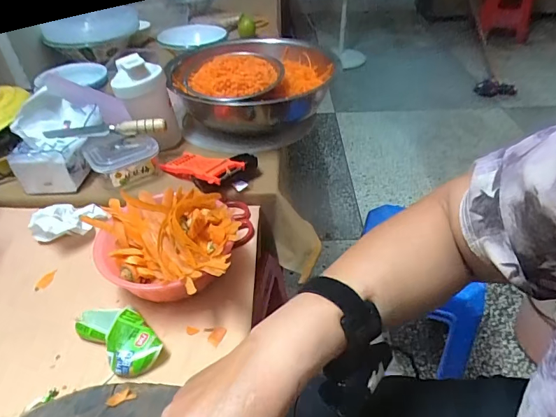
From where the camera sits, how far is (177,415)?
0.866 feet

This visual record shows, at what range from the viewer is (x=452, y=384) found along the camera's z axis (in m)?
0.47

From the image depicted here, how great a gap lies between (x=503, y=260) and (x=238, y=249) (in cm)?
37.0

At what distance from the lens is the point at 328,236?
172.7 centimetres

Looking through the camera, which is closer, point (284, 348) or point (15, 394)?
point (284, 348)

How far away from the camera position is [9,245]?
597 mm

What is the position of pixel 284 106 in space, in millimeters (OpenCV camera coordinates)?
(13, -186, 729)

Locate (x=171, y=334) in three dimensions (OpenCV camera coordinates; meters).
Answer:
(-0.128, 0.151, 0.480)

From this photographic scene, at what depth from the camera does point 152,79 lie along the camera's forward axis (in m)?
0.67

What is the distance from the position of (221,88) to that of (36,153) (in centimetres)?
30.8

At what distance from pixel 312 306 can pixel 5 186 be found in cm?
61.4

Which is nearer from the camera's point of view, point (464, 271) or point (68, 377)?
point (464, 271)

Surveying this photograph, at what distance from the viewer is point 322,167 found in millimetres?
2188

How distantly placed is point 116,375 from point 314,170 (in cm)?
177.8

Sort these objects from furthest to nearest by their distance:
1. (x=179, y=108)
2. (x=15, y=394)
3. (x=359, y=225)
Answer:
(x=359, y=225)
(x=179, y=108)
(x=15, y=394)

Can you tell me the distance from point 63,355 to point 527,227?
488 mm

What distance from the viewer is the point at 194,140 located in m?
0.77

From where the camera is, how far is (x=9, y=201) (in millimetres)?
665

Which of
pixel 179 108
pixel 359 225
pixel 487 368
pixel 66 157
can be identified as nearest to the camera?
pixel 66 157

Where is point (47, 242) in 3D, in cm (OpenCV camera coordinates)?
(-34.6, 5.1, 59.9)

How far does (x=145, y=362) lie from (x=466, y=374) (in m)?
1.14

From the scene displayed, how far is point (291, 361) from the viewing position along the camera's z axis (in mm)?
275
